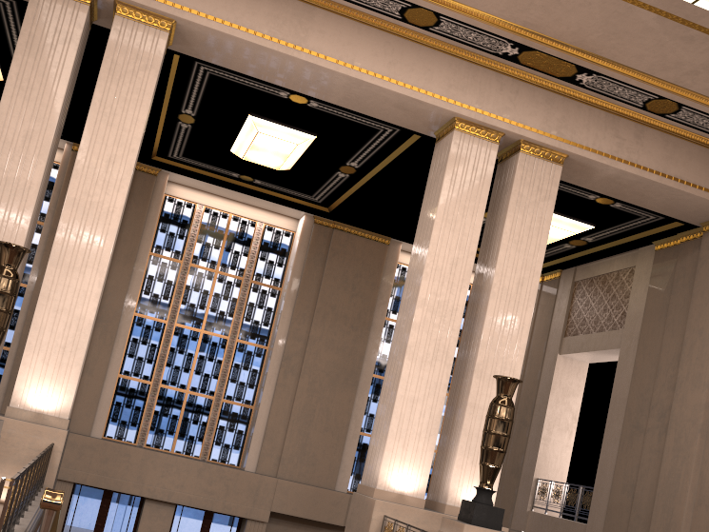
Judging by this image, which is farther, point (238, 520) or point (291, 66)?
point (238, 520)

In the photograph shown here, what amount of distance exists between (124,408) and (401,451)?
8.14m

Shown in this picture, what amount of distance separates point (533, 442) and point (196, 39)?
34.6ft

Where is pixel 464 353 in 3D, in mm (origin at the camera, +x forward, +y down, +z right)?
(12097, 1265, 1589)

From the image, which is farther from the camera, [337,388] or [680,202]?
[337,388]

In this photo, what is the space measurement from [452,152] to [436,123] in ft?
2.13

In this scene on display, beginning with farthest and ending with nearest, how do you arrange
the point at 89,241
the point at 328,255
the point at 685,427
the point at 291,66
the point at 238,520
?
the point at 328,255
the point at 238,520
the point at 685,427
the point at 291,66
the point at 89,241

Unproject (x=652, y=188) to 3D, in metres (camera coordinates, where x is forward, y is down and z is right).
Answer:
(13.04, -1.13, 4.47)

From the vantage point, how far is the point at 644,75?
1186cm

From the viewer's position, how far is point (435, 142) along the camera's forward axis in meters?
13.1

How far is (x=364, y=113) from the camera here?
12.6 metres

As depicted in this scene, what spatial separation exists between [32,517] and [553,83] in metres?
9.10

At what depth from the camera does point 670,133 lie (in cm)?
1293

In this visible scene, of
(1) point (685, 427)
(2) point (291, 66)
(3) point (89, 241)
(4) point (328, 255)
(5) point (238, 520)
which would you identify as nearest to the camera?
(3) point (89, 241)

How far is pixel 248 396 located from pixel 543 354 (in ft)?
20.9

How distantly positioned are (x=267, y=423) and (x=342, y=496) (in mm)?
2192

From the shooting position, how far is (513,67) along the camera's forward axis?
12.2 metres

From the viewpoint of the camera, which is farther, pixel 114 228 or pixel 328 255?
pixel 328 255

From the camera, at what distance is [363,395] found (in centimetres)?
1811

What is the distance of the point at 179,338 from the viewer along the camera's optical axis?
1772 centimetres

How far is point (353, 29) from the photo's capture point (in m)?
11.7

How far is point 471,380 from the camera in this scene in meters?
11.6

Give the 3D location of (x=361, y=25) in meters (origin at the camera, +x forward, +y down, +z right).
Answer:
(11.72, -3.21, 0.08)
